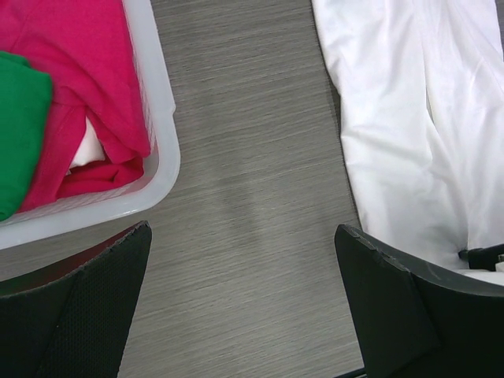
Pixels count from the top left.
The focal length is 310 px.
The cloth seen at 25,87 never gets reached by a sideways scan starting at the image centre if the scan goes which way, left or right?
right

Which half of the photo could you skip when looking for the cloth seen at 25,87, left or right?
right

